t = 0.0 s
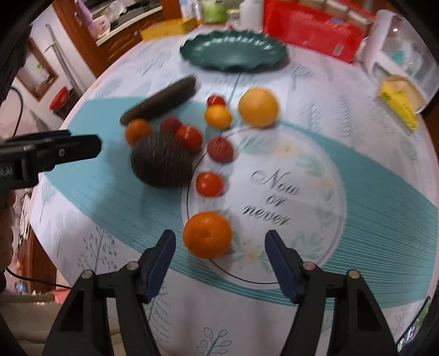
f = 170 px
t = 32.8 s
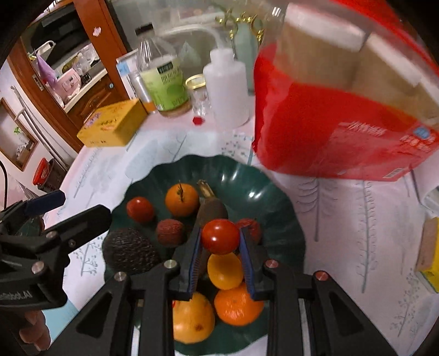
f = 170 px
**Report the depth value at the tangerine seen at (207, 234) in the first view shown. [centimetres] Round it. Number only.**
14

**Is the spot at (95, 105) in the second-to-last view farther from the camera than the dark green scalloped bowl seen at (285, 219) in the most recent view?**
Yep

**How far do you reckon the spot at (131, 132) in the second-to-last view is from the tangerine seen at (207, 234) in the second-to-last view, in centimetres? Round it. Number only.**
16

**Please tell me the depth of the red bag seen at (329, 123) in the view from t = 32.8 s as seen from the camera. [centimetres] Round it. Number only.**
10

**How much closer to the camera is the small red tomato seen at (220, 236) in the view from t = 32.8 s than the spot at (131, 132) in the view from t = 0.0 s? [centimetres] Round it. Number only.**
8

